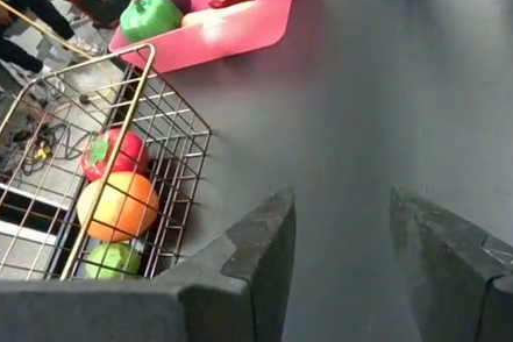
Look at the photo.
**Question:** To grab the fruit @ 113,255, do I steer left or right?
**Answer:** Confirmed: left.

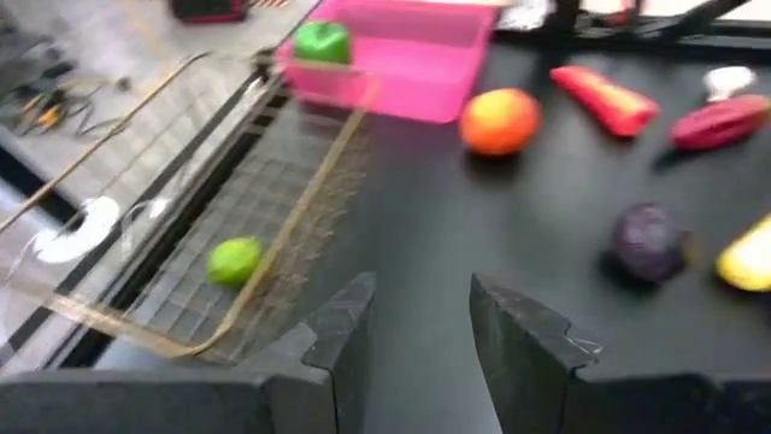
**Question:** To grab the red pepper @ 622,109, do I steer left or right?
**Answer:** Confirmed: right.

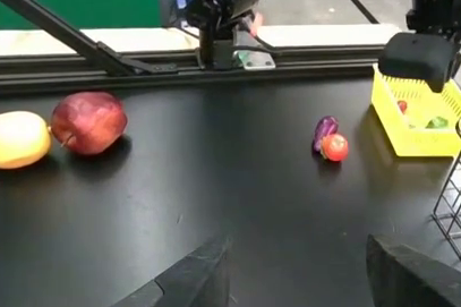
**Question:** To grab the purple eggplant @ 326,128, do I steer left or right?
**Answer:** Confirmed: right.

